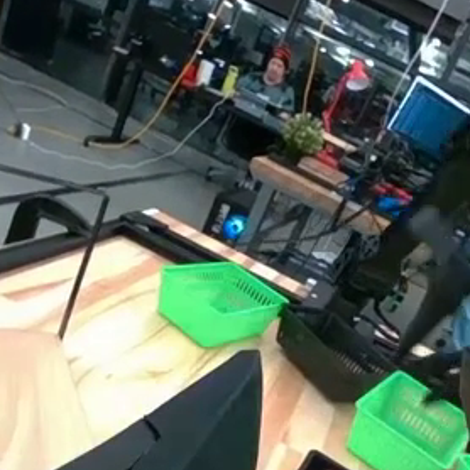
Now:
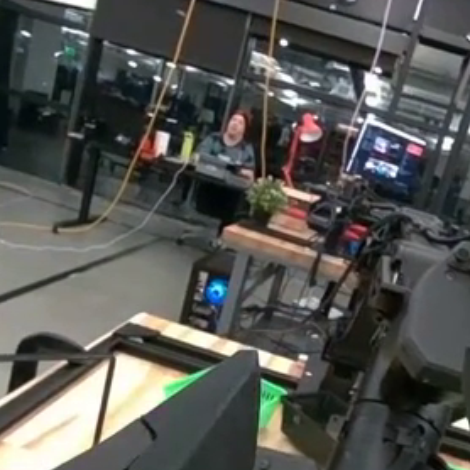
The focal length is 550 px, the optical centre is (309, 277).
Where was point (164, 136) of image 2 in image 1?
[209, 65]
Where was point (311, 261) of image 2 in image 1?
[336, 205]
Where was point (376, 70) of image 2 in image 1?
[434, 39]
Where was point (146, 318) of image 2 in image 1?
[157, 214]
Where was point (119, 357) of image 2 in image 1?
[121, 240]
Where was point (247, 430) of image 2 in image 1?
on the gripper
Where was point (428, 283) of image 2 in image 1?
moved
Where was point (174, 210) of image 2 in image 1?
[208, 146]
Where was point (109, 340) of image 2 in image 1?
[114, 222]
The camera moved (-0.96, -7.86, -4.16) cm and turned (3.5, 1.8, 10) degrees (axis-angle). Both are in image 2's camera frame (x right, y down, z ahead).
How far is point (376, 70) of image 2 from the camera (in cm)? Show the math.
Match in image 1: (434, 39)
Lens distortion: small
Without the rotation = (434, 39) rotated by (-3.5, -1.8, -10) degrees = (374, 63)
Shift in y = 63 - 70 = -7 px, too small to triangulate
Estimated depth ~ 420.8 cm
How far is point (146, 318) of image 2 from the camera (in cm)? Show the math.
Match in image 1: (157, 214)
Lens distortion: small
Without the rotation = (157, 214) rotated by (-3.5, -1.8, -10) degrees = (133, 276)
Shift in y = 276 - 318 = -42 px
Pixels from centre = 276 - 277 = -1 px
Depth = (focal length * move down - pixels from centre * move ahead) / shift = (550 * (-7.86) - (-1) * (-4.16)) / (-42) = (-4323 - 4.16) / (-42) = -4327.16 / (-42) = 103.0 cm
